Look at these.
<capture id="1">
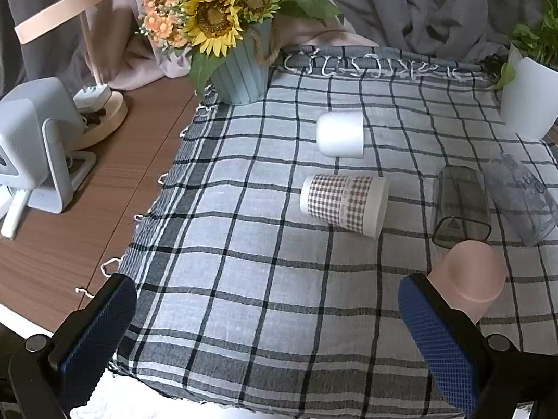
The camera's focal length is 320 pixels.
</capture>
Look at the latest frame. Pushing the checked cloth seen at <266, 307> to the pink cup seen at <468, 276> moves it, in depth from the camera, closer
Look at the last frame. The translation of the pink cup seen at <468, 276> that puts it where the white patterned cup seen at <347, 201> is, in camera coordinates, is 0.071 m left, 0.054 m up and 0.130 m forward.
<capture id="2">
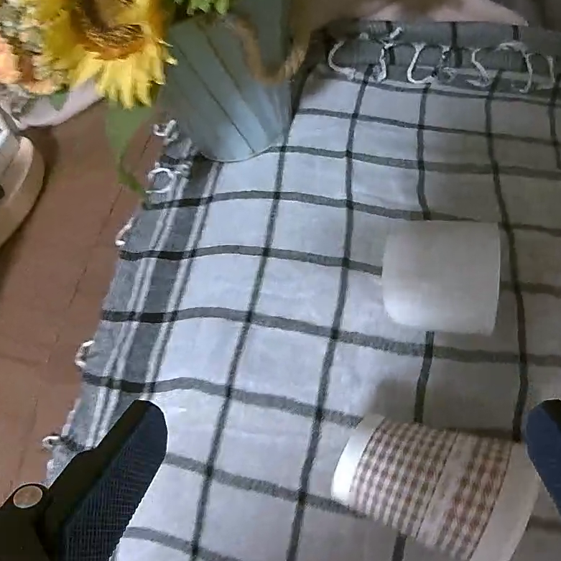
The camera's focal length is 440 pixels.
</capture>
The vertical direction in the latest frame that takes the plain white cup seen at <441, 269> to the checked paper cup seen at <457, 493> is down.
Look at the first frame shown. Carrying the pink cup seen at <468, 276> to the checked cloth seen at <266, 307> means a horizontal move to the left in the frame.
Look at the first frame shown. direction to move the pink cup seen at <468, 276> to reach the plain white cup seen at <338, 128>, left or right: left
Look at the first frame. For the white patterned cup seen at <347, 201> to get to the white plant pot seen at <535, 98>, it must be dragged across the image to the right.
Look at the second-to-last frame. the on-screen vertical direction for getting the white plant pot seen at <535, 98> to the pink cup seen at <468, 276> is down
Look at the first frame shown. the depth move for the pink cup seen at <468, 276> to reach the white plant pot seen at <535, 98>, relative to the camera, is farther
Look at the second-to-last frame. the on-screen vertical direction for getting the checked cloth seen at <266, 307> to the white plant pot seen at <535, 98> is up
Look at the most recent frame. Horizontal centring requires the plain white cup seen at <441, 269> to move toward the left.
